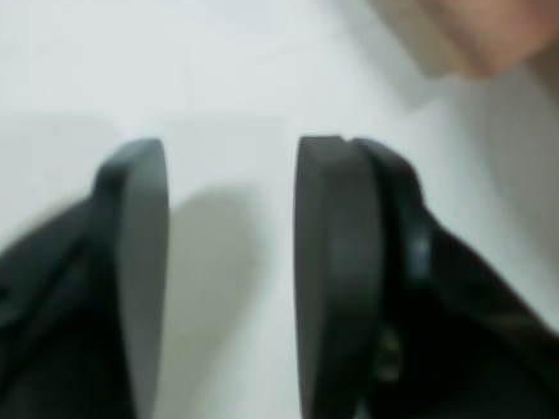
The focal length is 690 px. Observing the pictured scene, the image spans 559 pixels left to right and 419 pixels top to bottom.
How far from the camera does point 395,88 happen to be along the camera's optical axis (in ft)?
0.436

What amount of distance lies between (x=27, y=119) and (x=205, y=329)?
0.197 ft

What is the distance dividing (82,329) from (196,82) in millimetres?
65

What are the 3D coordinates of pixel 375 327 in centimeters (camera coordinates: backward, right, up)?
(-8.6, 1.2, -1.5)

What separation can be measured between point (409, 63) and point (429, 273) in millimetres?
58

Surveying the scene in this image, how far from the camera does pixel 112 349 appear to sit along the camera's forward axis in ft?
0.288

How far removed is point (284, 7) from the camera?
0.130 meters

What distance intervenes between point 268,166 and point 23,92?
5.2 centimetres

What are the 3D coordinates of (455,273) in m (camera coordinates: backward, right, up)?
(-0.087, 0.022, -0.008)

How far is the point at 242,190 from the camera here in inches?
5.64

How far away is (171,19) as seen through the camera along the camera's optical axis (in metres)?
0.132

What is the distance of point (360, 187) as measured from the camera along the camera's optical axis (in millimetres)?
89

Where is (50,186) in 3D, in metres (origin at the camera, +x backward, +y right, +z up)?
(-0.146, -0.049, 0.005)

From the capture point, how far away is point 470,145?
0.446 feet

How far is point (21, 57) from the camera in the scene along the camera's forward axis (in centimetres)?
13.8

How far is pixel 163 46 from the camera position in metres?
0.134
